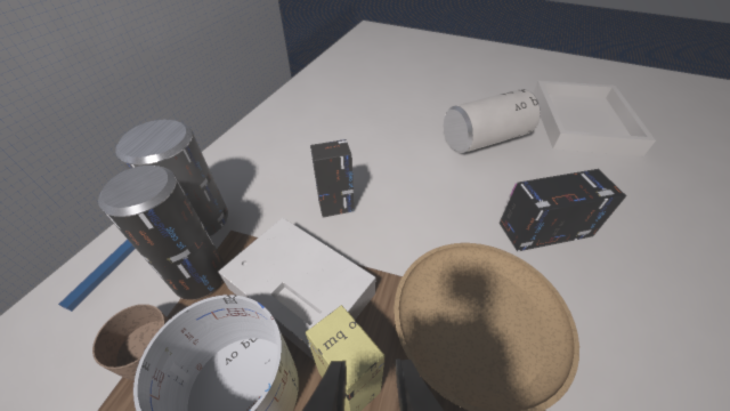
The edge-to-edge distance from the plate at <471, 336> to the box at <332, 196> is 4.1 in.
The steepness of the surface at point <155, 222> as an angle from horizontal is 90 degrees.
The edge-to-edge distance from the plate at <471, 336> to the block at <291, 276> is 0.8 in.
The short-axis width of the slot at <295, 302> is 0.6 in.
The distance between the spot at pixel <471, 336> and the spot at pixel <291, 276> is 6.8 in.
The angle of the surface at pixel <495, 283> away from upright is 90 degrees.
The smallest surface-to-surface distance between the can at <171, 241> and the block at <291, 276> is 0.3 in.
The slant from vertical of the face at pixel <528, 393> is 64 degrees.
